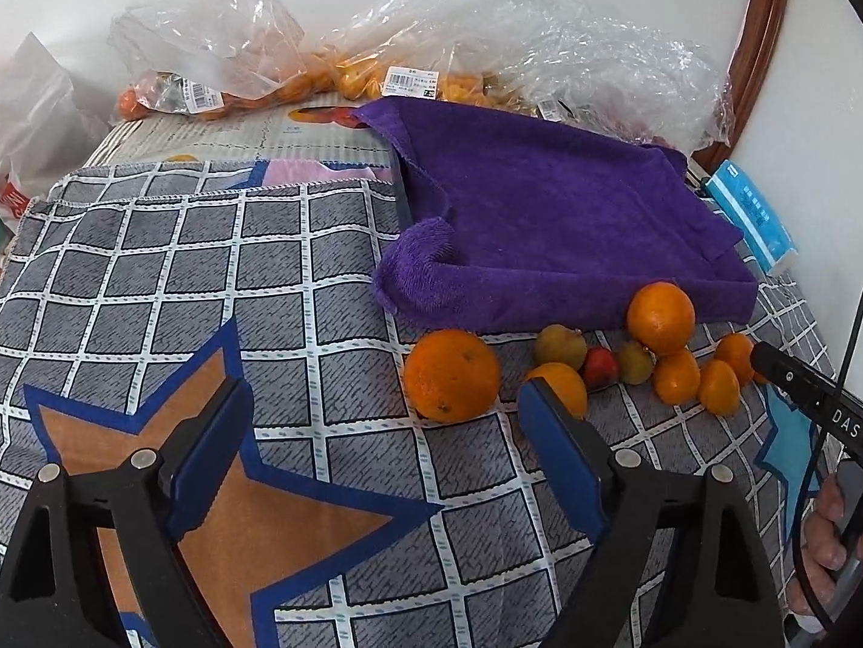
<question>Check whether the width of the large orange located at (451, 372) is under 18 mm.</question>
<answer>No</answer>
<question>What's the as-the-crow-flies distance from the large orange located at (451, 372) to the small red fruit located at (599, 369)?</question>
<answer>About 86 mm</answer>
